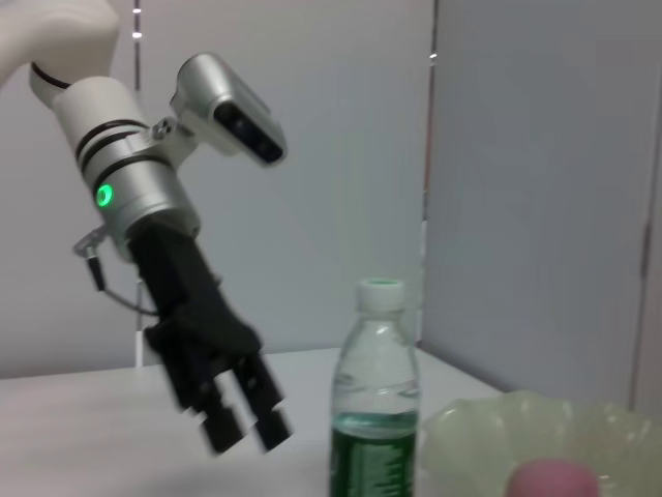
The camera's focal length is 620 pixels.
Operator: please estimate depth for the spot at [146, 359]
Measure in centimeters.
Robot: around 82.3 cm
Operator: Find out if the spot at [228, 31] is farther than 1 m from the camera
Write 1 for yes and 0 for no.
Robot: 0
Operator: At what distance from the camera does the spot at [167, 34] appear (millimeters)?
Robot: around 777 mm
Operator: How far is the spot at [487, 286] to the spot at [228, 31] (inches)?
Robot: around 18.1 in
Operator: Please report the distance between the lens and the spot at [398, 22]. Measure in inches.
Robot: around 34.6 in
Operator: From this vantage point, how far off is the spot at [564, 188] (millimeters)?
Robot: around 660 mm
